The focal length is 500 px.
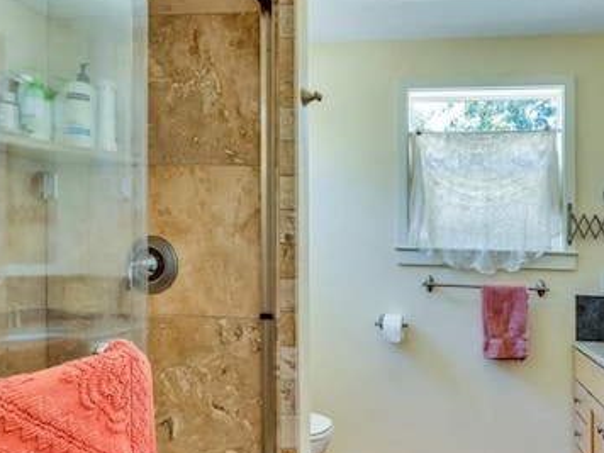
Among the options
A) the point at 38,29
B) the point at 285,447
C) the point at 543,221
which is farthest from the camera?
the point at 543,221

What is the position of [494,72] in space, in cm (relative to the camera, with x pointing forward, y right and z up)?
(268, 107, 85)

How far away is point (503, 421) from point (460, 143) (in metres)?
1.55

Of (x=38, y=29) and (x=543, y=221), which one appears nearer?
(x=38, y=29)

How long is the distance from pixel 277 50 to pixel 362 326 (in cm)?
168

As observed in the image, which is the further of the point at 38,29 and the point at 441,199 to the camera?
the point at 441,199

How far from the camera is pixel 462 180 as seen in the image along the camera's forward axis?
8.69ft

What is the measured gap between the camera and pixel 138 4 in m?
1.09

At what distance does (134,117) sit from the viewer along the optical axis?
41.7 inches

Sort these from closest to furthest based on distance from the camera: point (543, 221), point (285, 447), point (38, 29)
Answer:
point (38, 29) < point (285, 447) < point (543, 221)

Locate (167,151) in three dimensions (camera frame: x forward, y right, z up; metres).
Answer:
(1.71, -0.41, 0.23)

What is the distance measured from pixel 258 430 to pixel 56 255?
0.90 m

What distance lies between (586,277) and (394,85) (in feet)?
4.93

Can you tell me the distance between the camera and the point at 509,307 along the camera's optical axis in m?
2.46

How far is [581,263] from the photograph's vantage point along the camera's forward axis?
2.44m

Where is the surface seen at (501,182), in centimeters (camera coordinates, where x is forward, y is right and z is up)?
(258, 109, 24)

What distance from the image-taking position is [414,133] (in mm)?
2768

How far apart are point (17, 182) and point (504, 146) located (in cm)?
231

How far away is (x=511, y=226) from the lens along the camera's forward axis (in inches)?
99.6

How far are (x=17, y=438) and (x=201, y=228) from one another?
3.70 feet

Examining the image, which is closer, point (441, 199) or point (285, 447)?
point (285, 447)

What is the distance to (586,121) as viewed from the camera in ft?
8.21

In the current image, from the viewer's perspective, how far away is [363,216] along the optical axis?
9.35 ft
